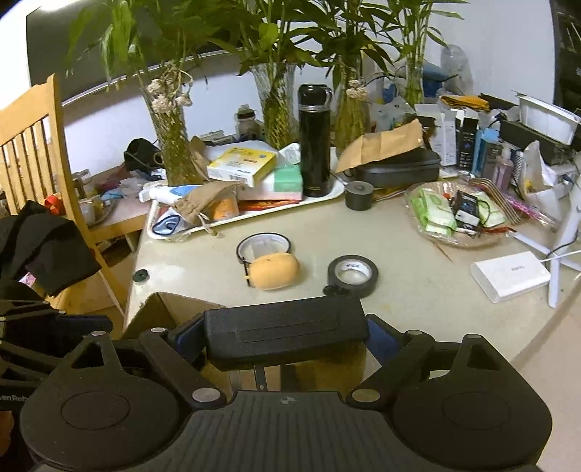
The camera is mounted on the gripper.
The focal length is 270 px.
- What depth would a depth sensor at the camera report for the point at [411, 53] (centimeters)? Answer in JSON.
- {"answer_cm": 57.3}
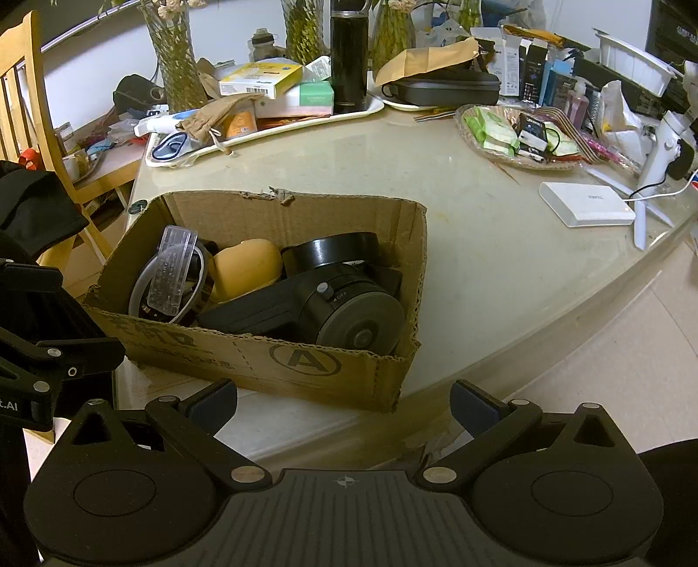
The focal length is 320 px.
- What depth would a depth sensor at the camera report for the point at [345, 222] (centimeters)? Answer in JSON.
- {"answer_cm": 25.1}
